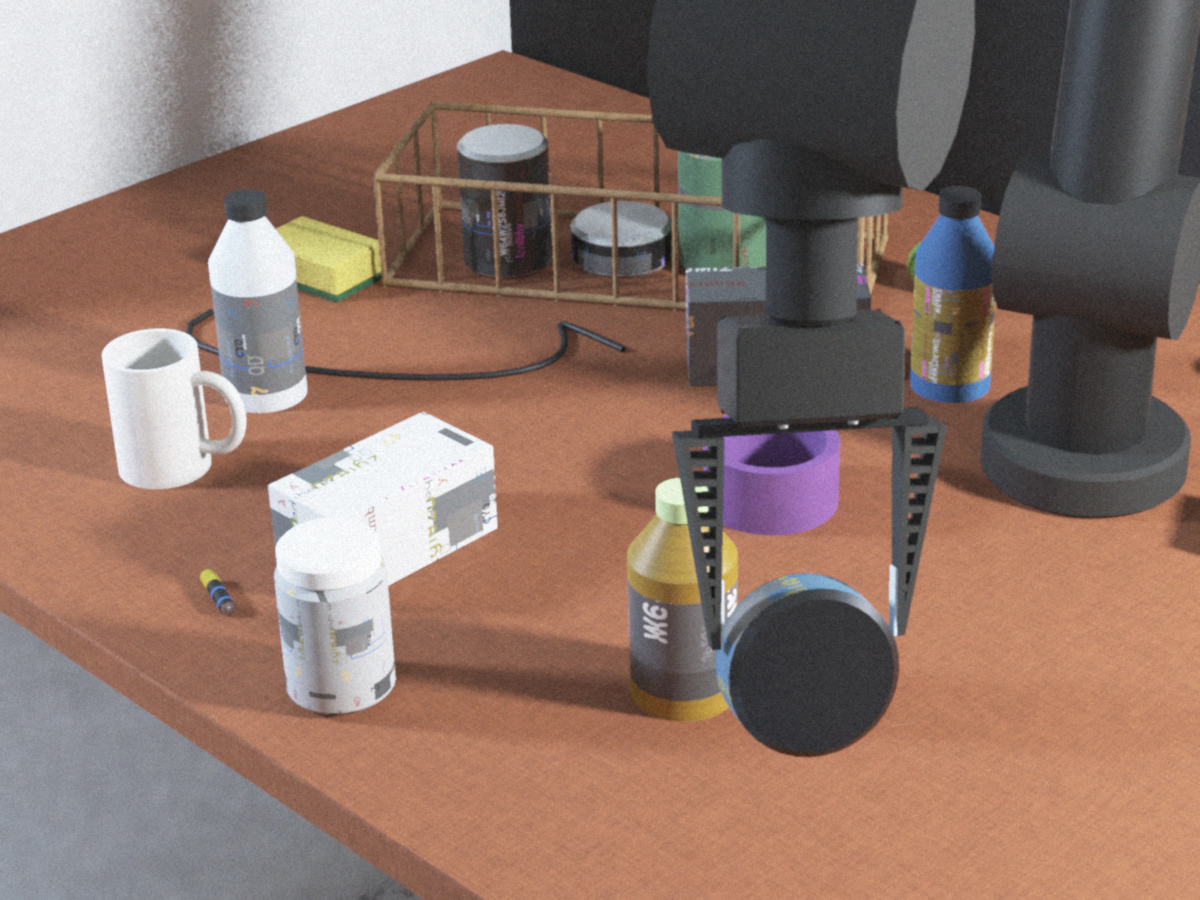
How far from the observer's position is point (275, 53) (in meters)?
2.220

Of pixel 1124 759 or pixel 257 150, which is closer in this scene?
pixel 1124 759

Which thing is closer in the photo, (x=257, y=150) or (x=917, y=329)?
(x=917, y=329)

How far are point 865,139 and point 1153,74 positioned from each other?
1.774 ft

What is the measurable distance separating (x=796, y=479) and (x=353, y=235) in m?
0.542

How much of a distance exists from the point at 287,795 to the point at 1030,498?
1.807 ft

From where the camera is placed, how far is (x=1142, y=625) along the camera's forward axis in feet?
4.922

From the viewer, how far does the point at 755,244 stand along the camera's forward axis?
193.2cm

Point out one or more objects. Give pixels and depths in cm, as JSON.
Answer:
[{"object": "bottle", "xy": [953, 303], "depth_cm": 171.8}, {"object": "sponge", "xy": [331, 259], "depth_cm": 192.5}]

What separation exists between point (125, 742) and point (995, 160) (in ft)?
3.389

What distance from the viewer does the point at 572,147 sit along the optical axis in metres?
2.201

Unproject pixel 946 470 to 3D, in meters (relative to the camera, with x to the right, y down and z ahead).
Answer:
(0.243, 0.014, 1.673)

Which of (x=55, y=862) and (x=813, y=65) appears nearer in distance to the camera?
(x=813, y=65)

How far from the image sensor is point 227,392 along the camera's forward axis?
165.0 centimetres

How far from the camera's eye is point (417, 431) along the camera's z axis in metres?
1.608

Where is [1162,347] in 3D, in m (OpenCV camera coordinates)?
(0.431, -0.079, 1.826)

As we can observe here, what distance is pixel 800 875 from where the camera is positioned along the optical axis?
4.264 ft

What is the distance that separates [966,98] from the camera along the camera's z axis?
2.036 m
